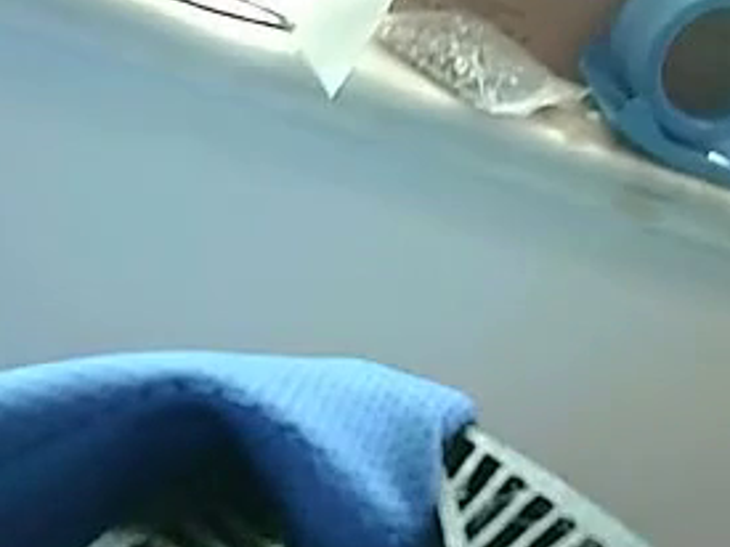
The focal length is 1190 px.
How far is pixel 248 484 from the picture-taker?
11.8 cm

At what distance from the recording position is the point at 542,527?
10.7 centimetres

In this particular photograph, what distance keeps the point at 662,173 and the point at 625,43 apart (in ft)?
0.178

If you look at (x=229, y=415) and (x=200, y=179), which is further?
(x=200, y=179)

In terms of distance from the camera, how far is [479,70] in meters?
0.460

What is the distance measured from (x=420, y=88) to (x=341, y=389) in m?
0.337

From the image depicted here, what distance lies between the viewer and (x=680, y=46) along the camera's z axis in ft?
1.559

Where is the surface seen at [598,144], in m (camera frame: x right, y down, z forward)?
(0.091, -0.050, 0.461)

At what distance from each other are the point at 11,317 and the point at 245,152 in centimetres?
12.7

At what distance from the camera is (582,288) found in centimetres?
48.4

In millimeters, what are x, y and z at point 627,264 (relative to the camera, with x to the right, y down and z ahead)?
(106, -4, 476)

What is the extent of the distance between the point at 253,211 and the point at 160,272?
4.9cm

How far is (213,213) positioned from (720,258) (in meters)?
0.203

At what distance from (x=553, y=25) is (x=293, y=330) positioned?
0.550ft

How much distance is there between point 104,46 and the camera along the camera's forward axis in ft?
1.473

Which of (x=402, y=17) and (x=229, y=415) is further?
(x=402, y=17)

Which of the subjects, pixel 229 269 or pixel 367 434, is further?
pixel 229 269

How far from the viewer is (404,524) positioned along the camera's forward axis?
115 mm

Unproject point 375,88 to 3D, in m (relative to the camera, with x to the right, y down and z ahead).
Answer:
(0.004, -0.069, 0.448)

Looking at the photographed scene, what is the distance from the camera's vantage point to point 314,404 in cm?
12.2

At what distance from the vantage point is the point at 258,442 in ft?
0.390
